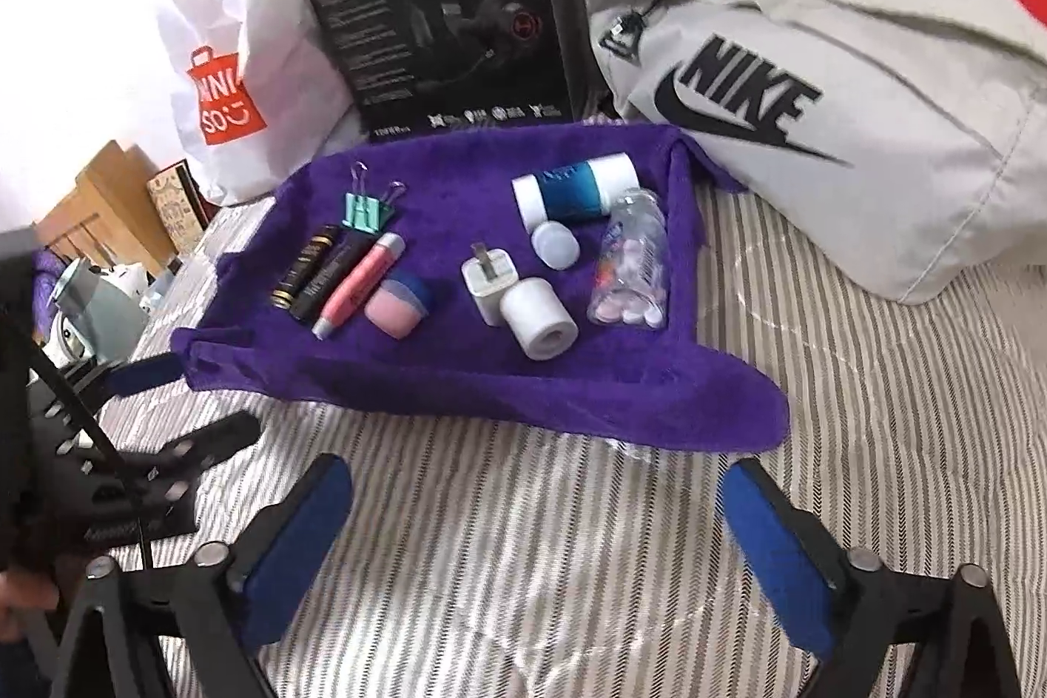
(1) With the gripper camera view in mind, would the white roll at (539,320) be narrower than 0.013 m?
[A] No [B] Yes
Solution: A
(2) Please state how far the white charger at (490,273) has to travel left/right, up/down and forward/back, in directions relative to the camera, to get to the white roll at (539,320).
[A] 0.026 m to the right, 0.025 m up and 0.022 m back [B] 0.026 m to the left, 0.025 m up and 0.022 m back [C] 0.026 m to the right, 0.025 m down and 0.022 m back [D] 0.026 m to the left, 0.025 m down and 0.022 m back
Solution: C
